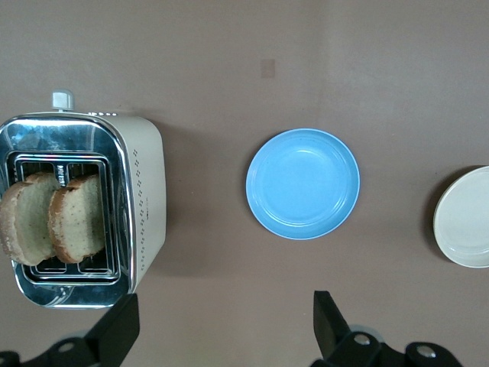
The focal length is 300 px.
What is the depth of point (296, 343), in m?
0.613
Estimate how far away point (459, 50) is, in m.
0.492
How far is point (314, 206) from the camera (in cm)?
54.0
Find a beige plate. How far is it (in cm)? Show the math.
Position in the image: (464, 222)
Edges: (460, 177), (460, 264)
Size in pixels = 264 − 177 = 87 px
Actual size ≈ 16.8 cm
Depth = focal length × actual size / size in pixels = 300 × 16.8 / 87 = 57.9 cm
